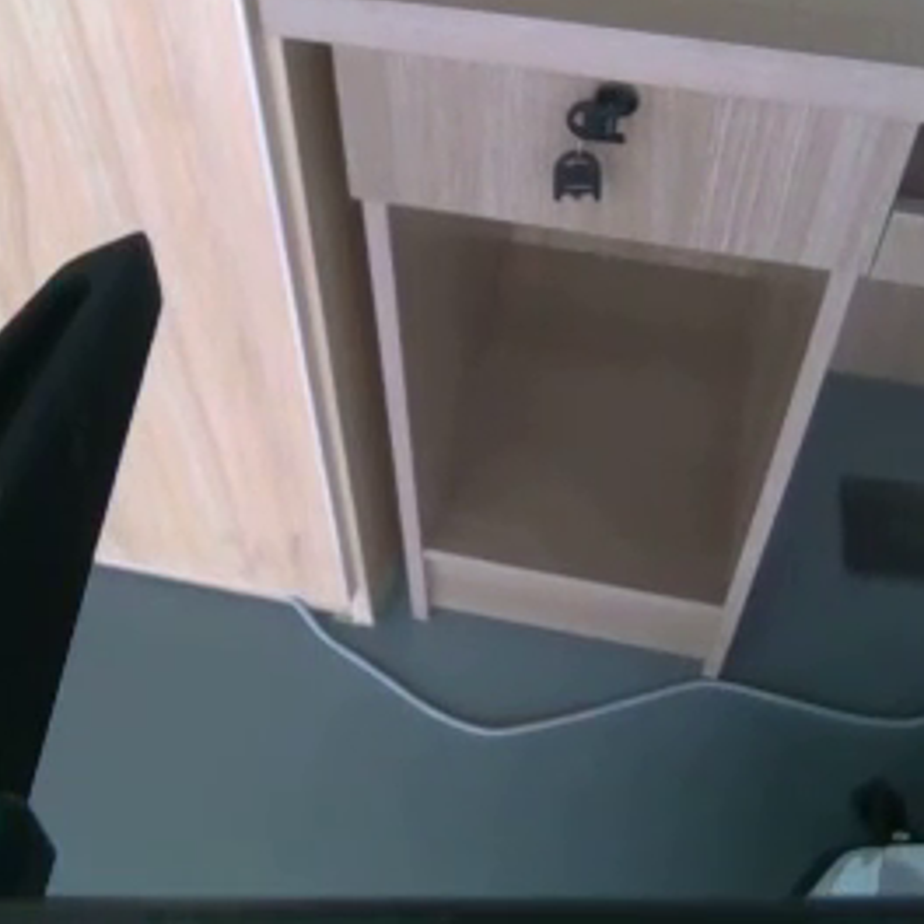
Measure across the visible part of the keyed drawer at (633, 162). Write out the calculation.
True span: about 26.3 cm
Endpoints: (345, 123), (862, 193)
Apparent span = sqrt((862 - 345)^2 + (193 - 123)^2) = 522 px
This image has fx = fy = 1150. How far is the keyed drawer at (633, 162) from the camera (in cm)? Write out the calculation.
Distance from the camera = focal length * true span / apparent span = 1150 * 26.3 / 522 = 57.9 cm
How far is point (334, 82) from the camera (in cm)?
62.1
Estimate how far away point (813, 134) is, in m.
0.541
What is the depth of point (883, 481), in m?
1.130
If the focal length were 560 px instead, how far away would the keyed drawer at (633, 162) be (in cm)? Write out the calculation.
Distance from the camera = focal length * true span / apparent span = 560 * 26.3 / 522 = 28.2 cm
